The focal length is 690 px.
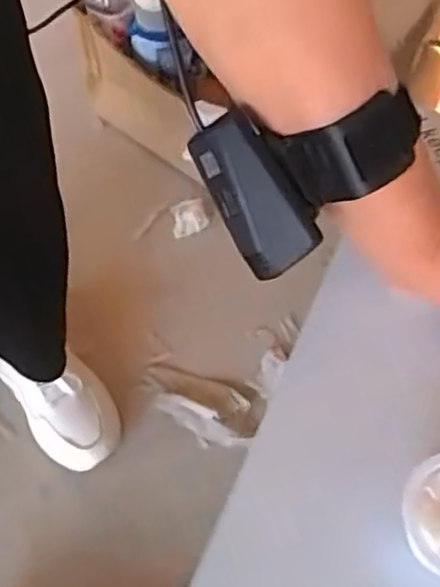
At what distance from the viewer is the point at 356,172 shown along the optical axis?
1.006 ft

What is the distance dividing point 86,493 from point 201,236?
15.24 inches

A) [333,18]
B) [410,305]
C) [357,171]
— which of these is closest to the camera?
[333,18]

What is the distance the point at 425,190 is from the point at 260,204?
0.08 metres

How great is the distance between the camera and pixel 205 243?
0.96 meters

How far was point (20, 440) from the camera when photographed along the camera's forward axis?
783 mm

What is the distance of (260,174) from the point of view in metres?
0.30

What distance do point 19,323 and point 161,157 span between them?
0.40 m

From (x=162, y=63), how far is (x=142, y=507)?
58.1cm

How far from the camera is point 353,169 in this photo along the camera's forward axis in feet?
1.00

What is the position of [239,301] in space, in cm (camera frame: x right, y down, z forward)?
(2.5, 1.1, 91.1)

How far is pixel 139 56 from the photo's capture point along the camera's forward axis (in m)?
0.97

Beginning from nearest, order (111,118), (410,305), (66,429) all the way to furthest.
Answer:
(410,305) < (66,429) < (111,118)

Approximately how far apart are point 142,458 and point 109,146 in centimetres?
46.5

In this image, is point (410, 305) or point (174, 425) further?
point (174, 425)

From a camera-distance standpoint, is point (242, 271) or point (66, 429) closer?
point (66, 429)

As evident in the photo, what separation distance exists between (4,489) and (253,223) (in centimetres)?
57.1

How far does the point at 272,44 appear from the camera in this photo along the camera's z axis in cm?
27.5

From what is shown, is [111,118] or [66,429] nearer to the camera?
[66,429]

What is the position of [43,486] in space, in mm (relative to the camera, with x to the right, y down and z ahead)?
(-198, 217, 754)

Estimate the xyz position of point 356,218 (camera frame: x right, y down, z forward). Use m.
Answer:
(0.064, -0.035, 0.334)

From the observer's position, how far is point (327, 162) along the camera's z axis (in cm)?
30.8

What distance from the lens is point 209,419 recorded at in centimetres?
78.6
